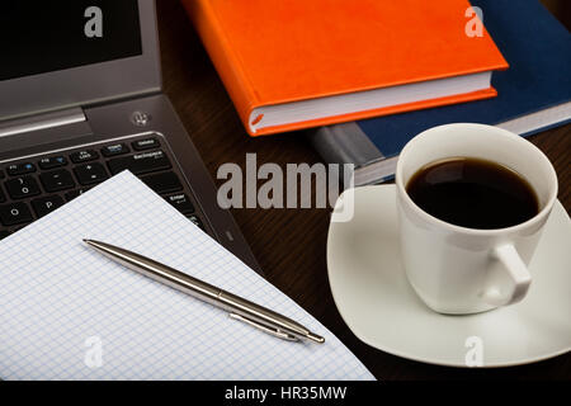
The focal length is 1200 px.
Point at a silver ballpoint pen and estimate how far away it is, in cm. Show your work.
Position in the image: (208, 293)
Edge pixels: (84, 240), (322, 341)
Apparent size = √((322 - 84)² + (341 - 240)²) = 259 px
Physical size ≈ 12.9 cm
Depth = focal length × physical size / apparent size = 1200 × 12.9 / 259 = 59.8 cm
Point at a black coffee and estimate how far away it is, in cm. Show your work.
Position in the image: (473, 193)
Edge pixels: (409, 183), (538, 204)
Apparent size = √((538 - 409)² + (204 - 183)²) = 131 px
Physical size ≈ 6.8 cm
Depth = focal length × physical size / apparent size = 1200 × 6.8 / 131 = 62.3 cm
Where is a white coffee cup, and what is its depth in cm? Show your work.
Position in the image: (470, 250)
Edge pixels: (462, 314), (482, 126)
Apparent size = √((482 - 462)² + (314 - 126)²) = 189 px
Physical size ≈ 9.4 cm
Depth = focal length × physical size / apparent size = 1200 × 9.4 / 189 = 59.7 cm
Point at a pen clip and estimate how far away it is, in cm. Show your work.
Position in the image: (264, 327)
Edge pixels: (229, 315), (298, 340)
Apparent size = √((298 - 229)² + (340 - 315)²) = 73 px
Physical size ≈ 3.7 cm
Depth = focal length × physical size / apparent size = 1200 × 3.7 / 73 = 60.8 cm
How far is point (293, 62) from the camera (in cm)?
73.1
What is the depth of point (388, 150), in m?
0.705
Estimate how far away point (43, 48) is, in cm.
68.2
